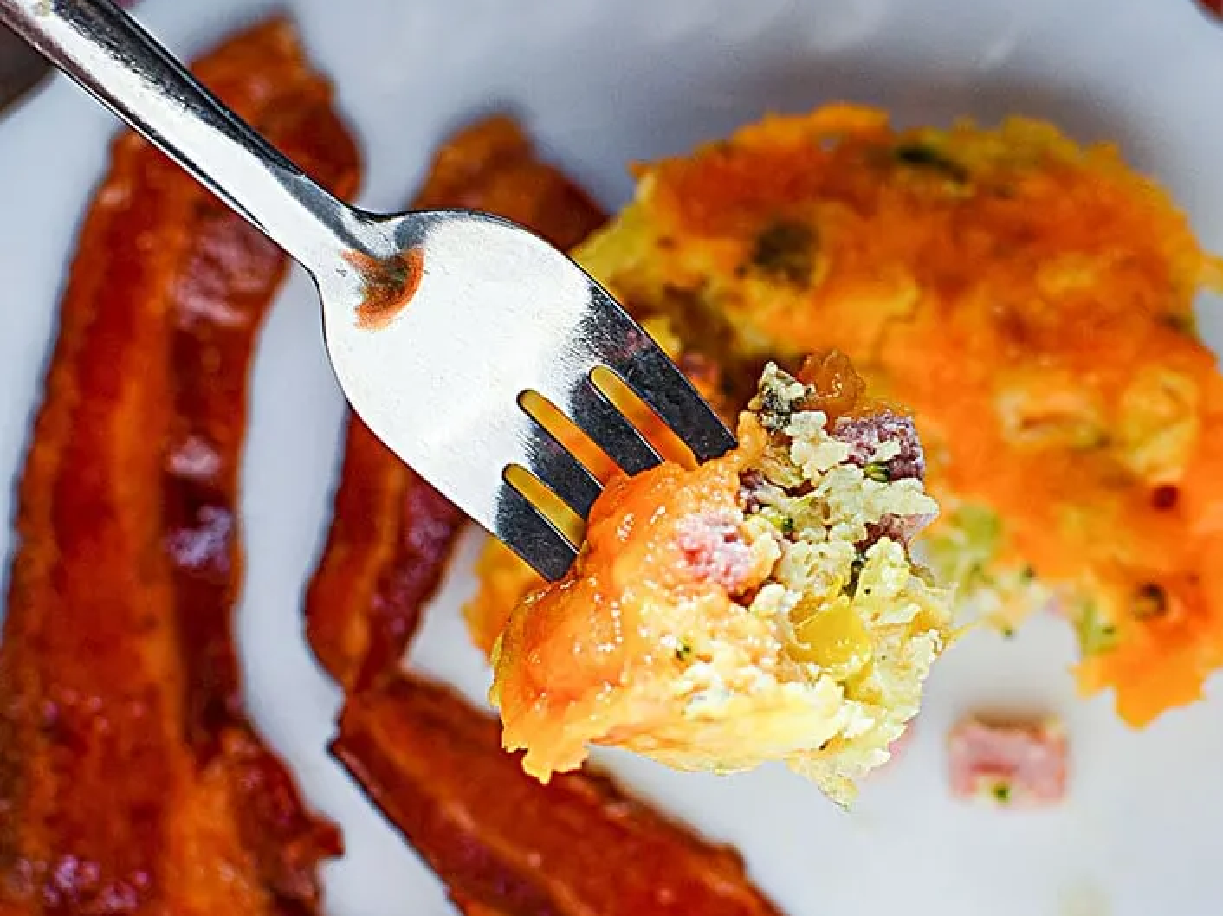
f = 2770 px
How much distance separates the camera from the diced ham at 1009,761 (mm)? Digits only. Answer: 330
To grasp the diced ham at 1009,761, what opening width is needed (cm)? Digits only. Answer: 1.0
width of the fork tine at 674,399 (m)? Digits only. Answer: 0.005
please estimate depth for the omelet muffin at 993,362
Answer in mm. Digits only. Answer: 313
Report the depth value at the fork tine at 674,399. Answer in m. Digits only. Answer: 0.275
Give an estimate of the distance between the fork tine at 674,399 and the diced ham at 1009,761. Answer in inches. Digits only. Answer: 3.1
